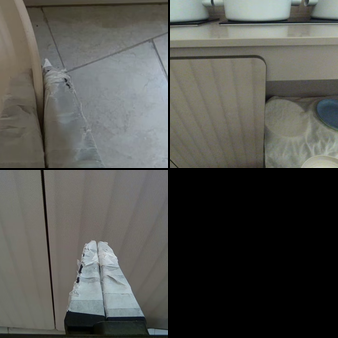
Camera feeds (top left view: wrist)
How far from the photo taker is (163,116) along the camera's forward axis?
2.131 feet

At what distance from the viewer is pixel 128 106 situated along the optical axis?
0.653m

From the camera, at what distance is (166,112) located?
649mm

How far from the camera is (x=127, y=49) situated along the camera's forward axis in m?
0.654

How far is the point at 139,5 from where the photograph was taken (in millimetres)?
652

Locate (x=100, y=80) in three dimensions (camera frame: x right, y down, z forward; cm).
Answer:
(3.0, -0.7, 65.7)

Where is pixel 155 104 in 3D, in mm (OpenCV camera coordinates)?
(137, 41, 650)

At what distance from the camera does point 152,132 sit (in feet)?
2.133

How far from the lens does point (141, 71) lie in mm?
652

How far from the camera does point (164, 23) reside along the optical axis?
65.0cm

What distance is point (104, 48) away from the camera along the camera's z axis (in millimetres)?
657
